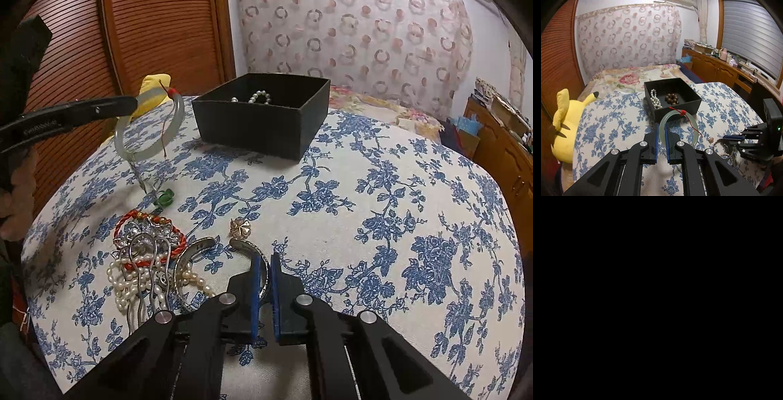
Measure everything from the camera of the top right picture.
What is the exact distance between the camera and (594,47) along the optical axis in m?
1.285

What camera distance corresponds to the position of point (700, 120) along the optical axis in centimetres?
24.7

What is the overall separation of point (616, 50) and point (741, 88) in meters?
2.389

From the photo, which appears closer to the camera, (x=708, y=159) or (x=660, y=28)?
(x=708, y=159)

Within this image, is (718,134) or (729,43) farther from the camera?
(729,43)

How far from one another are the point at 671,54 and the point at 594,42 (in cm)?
178.2

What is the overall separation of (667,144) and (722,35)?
227.2 cm

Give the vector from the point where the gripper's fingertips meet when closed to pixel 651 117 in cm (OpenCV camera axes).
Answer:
(-2.8, 0.6, 12.1)

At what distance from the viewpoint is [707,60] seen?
4.700 ft

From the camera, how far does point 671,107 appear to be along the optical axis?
20.4cm

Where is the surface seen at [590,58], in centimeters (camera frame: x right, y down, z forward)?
(-152.1, -94.2, 138.8)

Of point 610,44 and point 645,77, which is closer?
point 645,77

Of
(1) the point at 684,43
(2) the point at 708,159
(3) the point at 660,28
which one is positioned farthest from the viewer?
(1) the point at 684,43

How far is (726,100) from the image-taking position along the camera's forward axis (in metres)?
0.327

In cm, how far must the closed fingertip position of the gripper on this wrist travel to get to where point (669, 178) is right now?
11.2

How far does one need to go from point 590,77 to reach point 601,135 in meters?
2.176

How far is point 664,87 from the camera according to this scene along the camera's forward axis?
0.316 meters

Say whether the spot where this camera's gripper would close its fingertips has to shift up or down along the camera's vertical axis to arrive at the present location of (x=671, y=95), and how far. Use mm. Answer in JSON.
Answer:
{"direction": "up", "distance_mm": 57}

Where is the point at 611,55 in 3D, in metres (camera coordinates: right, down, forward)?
(-1.072, -0.999, 1.557)

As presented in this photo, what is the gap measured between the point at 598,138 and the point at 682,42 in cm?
245.0

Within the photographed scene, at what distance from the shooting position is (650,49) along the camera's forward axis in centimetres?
181.2

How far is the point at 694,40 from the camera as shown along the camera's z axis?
190.9cm

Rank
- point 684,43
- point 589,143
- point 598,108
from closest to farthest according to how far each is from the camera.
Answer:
point 589,143, point 598,108, point 684,43

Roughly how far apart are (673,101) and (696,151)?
8.33 inches

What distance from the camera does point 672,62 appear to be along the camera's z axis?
2139 mm

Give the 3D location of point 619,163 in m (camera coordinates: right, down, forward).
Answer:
(-0.035, 0.051, 0.058)

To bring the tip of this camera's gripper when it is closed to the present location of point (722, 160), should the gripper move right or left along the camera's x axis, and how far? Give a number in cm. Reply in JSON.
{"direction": "right", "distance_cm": 4.8}
